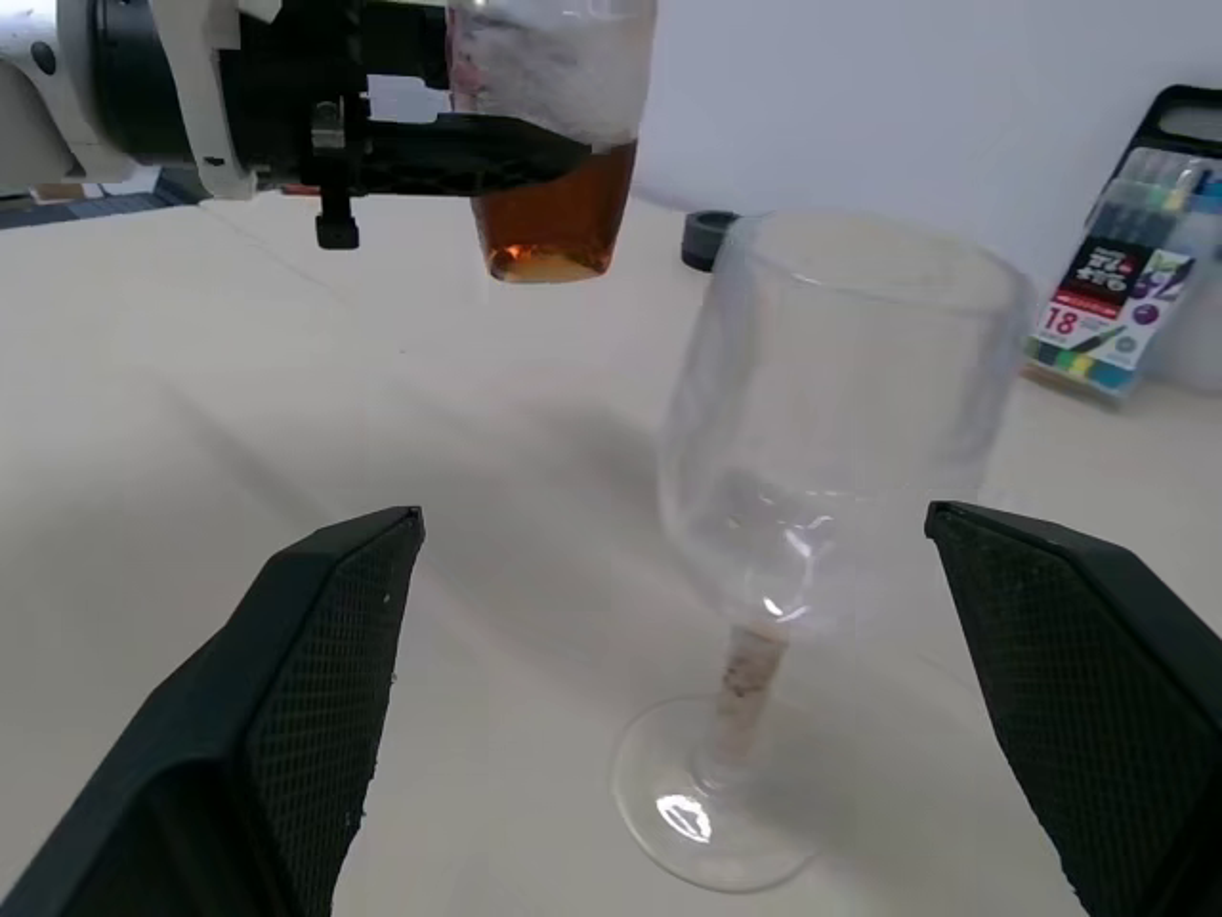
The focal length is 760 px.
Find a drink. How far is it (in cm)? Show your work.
Position in the image: (545, 234)
Edge pixels: (485, 255), (625, 204)
Size in the image = √((625 − 485)² + (255 − 204)²) = 149 px
Real size ≈ 5.5 cm
Depth = focal length × real size / size in the image = 760 × 5.5 / 149 = 28.1 cm
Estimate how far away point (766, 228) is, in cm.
14.8
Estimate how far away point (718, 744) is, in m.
0.241
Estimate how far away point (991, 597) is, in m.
0.088
